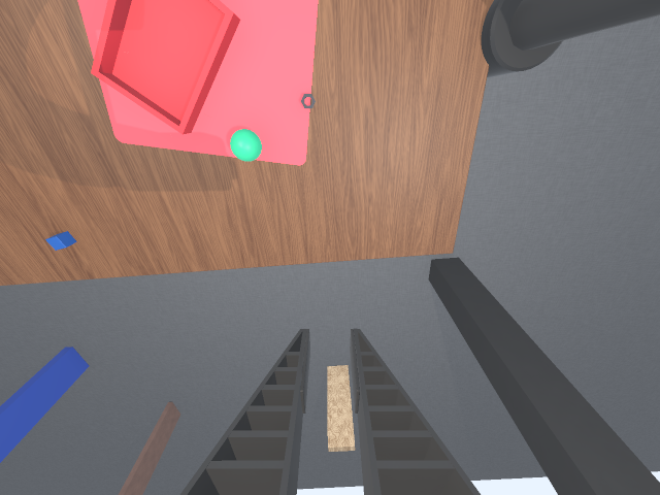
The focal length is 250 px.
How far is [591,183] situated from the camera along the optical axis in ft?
4.399

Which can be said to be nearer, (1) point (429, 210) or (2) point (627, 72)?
(1) point (429, 210)

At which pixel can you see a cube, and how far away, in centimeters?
[61,240], 39.4 centimeters

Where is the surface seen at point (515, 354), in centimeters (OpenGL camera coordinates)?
(71.2, -41.1, -95.2)

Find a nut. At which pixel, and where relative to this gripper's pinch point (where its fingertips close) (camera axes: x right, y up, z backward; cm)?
[303, 99], offset (-3.3, 23.2, -19.1)

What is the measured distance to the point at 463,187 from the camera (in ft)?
1.248

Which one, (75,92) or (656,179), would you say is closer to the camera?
(75,92)

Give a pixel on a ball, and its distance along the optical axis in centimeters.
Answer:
[245, 144], 30.9 centimeters

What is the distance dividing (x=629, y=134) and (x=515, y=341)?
1215 mm

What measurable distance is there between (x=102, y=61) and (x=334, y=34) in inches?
10.47

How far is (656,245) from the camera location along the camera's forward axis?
5.056 feet

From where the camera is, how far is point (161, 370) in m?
2.067

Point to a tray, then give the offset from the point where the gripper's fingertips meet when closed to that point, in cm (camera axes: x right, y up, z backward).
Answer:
(164, 54), offset (-19.6, 27.4, -17.2)

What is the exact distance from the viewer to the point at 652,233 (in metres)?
1.498

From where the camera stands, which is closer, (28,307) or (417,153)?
(417,153)

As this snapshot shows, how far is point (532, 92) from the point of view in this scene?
113.1cm

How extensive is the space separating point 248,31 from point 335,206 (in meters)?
0.238

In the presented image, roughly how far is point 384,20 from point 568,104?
142.9cm

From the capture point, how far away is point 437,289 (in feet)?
4.908

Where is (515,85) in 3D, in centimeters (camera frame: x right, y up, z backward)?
(83.5, 73.3, -111.6)

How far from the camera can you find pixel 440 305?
5.768 feet
